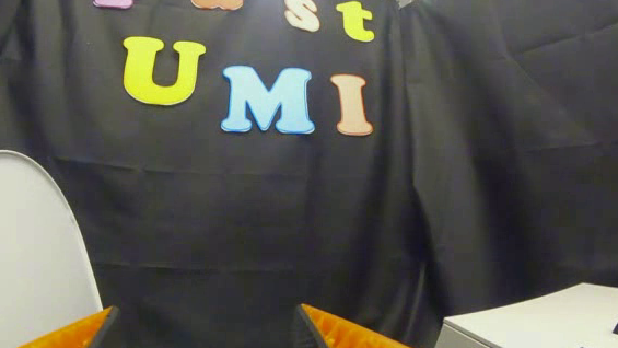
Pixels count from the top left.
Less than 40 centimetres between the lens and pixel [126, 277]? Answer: nope
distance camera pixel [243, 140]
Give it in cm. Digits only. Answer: 131.4
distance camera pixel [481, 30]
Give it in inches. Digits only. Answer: 52.0
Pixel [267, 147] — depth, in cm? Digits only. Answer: 134.7
